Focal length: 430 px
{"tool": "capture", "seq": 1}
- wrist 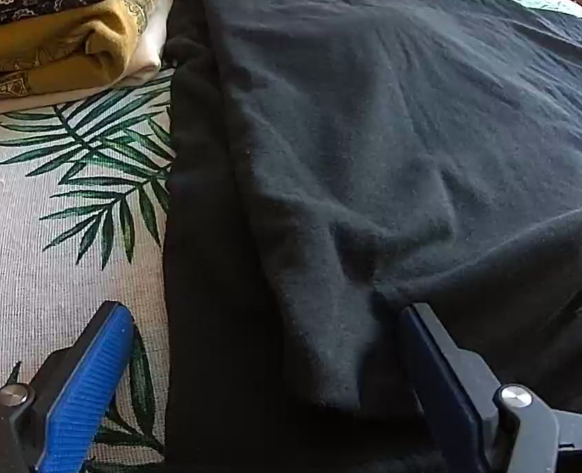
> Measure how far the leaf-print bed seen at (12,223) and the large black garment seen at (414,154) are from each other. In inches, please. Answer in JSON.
{"estimate_in": 5.8}
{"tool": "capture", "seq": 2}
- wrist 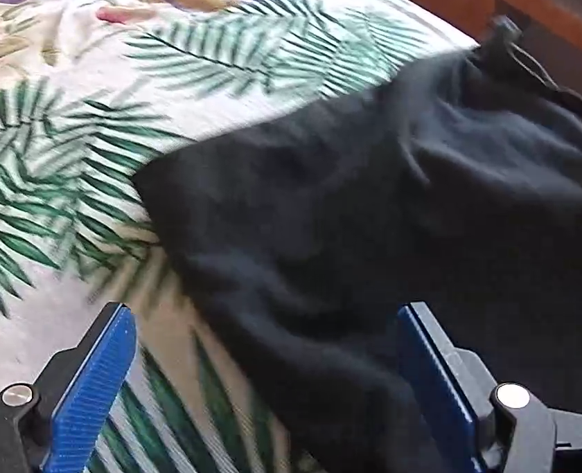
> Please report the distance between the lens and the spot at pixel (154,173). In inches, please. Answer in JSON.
{"estimate_in": 6.4}
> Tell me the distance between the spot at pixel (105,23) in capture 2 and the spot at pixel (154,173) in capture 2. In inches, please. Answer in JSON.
{"estimate_in": 28.7}
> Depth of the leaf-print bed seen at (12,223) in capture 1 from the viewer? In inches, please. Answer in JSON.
{"estimate_in": 5.2}
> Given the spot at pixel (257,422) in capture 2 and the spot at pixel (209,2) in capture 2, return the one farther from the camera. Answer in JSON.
{"estimate": "spot at pixel (209,2) in capture 2"}
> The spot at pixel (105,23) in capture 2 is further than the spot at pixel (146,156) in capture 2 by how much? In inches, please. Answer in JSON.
{"estimate_in": 20.6}
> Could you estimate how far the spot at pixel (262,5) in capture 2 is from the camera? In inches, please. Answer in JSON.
{"estimate_in": 10.7}
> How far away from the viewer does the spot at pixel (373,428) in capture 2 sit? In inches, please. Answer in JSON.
{"estimate_in": 4.6}
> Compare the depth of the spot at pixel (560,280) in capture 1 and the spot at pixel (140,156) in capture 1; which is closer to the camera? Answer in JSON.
{"estimate": "spot at pixel (560,280) in capture 1"}
